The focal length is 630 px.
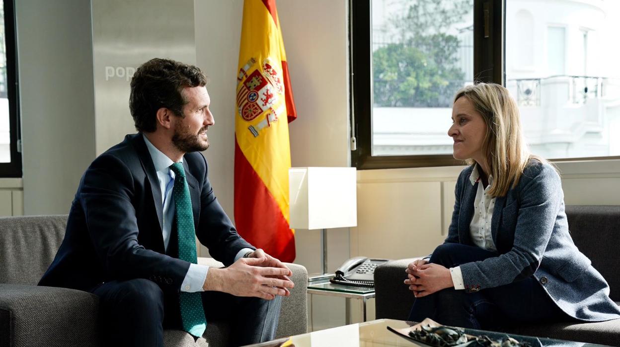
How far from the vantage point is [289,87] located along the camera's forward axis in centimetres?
356

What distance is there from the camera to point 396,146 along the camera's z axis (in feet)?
11.7

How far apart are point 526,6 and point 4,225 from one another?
2.53 meters

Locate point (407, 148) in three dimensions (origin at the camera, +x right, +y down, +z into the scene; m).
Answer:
(0.54, -0.14, 3.52)

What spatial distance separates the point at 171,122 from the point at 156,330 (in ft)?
2.29

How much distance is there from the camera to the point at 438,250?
6.71 ft

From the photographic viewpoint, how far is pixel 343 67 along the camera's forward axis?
3600mm

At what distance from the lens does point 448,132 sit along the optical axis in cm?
214

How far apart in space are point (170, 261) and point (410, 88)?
213 cm

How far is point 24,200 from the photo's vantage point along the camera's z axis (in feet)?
12.4

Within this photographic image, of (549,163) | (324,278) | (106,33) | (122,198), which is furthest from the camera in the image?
(106,33)

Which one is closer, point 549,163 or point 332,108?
point 549,163

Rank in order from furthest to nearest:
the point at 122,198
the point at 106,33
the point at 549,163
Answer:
1. the point at 106,33
2. the point at 549,163
3. the point at 122,198

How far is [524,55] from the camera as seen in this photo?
122 inches

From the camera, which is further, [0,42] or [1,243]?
[0,42]

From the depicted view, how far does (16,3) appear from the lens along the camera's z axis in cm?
375

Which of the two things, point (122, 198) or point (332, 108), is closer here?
point (122, 198)

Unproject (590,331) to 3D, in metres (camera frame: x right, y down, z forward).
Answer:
(0.81, 0.45, 1.81)

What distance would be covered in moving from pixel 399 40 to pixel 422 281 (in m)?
1.96

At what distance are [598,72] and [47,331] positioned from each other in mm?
2529

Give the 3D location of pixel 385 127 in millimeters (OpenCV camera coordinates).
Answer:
(430, -266, 3605)

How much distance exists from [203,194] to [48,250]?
0.60 metres

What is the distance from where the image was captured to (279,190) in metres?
3.40
